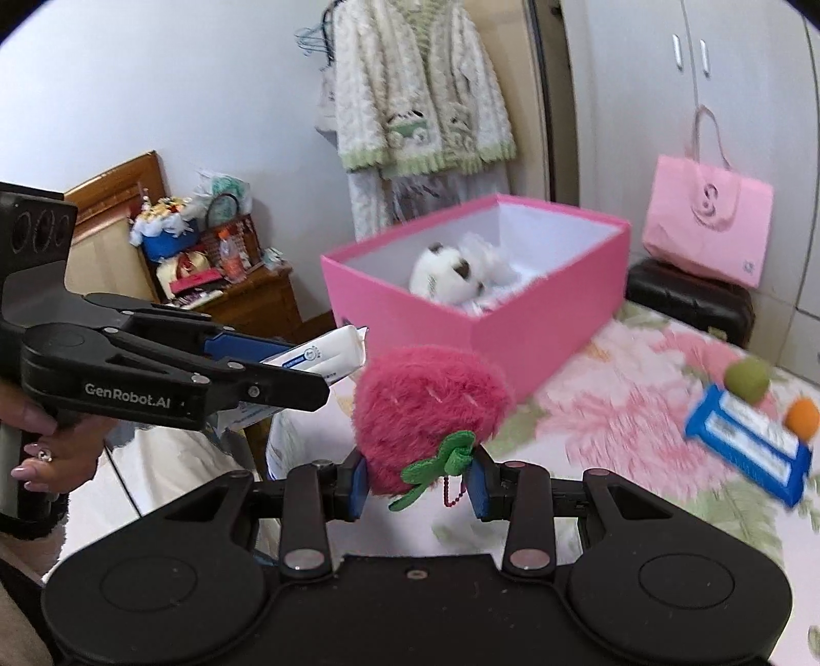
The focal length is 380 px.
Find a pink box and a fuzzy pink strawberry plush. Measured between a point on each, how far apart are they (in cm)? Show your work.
Pink box: at (513, 338), depth: about 26.4 cm
Fuzzy pink strawberry plush: at (431, 415), depth: about 11.6 cm
Gap across the image: about 7.2 cm
Depth gap = 26.4 - 11.6 = 14.8 cm
Distance = sqrt(gap across the image^2 + depth gap^2) = sqrt(7.2^2 + 14.8^2) = 16.5 cm
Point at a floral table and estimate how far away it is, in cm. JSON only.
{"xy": [641, 410], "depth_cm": 28.7}
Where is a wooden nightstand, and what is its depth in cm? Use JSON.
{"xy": [246, 303], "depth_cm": 112.3}
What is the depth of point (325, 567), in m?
0.055
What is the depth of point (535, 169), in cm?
111.7
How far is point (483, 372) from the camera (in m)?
0.126
